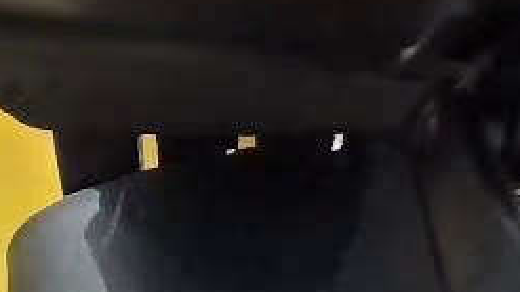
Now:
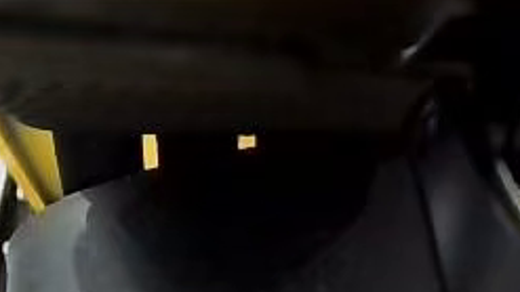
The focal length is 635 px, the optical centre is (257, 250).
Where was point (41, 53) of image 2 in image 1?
on the gripper
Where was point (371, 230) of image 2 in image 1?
on the gripper
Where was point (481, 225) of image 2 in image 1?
on the gripper
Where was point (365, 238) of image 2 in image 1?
on the gripper
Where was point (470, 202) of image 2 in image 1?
on the gripper
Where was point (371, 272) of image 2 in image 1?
on the gripper
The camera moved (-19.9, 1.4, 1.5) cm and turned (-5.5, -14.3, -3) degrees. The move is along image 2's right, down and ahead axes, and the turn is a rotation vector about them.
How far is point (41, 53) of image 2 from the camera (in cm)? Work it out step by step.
Match in image 1: it moves with the camera, so can't triangulate
Estimated depth ≈ 6.2 cm
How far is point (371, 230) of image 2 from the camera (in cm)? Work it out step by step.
Match in image 1: it moves with the camera, so can't triangulate
Estimated depth ≈ 8.0 cm
